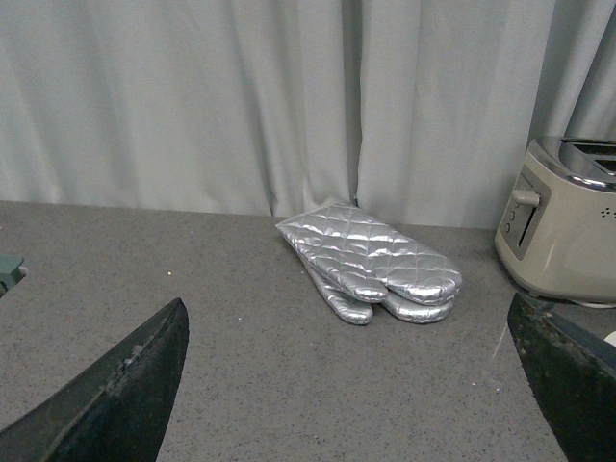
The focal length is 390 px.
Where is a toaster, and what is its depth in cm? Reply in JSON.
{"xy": [554, 241], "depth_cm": 48.4}
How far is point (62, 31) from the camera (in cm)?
56.2
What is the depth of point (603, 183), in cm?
43.4
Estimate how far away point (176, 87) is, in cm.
59.4
